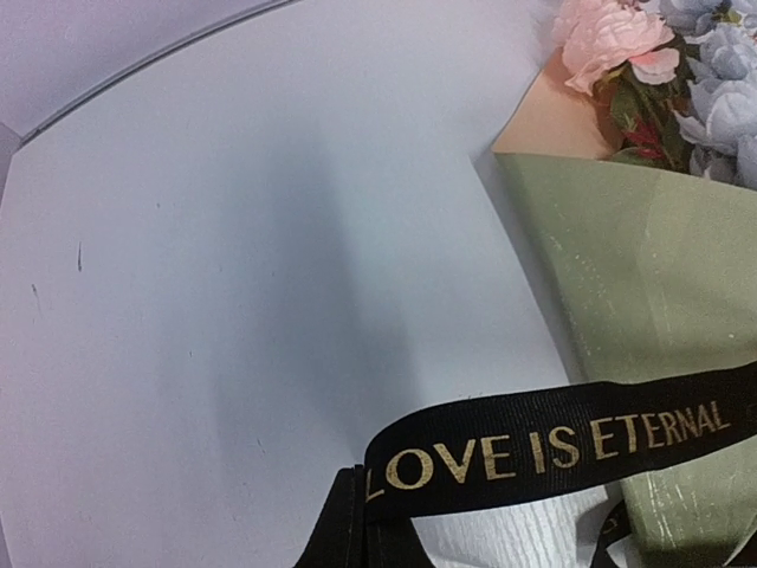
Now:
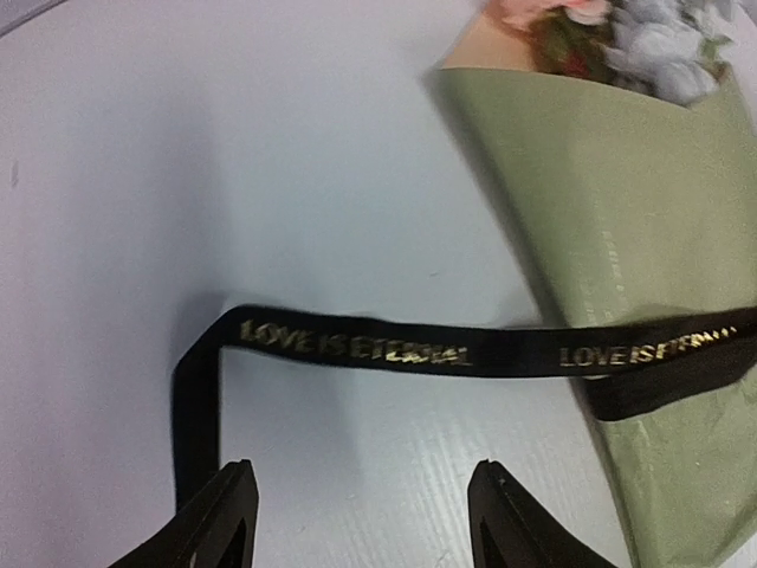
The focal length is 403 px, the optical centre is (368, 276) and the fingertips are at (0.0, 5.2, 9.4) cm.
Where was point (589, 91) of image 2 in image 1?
[661, 182]
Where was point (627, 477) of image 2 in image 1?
out of view
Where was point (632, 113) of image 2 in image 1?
[709, 206]
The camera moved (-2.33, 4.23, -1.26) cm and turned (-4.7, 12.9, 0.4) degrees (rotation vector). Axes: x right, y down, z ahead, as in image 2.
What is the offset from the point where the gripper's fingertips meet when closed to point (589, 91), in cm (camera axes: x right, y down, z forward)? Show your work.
In image 1: (661, 182)
Lens distortion: too large to triangulate
Estimated depth ~ 17.3 cm
Right of the camera ~ 11.5 cm
Down from the camera ~ -9.6 cm
Offset = (right, down, depth) - fingertips = (11.5, -9.6, 17.3) - (0.0, 5.2, 9.4) = (11.5, -14.8, 7.9) cm
Would the fingertips close on that exact spot? no
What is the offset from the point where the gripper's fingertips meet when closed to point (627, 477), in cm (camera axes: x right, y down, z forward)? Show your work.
In image 1: out of view, so can't triangulate
Estimated depth ~ 17.3 cm
Right of the camera ~ 14.4 cm
Down from the camera ~ 11.2 cm
Offset = (right, down, depth) - fingertips = (14.4, 11.2, 17.3) - (0.0, 5.2, 9.4) = (14.4, 6.0, 7.9) cm
Would the fingertips close on that exact spot? no
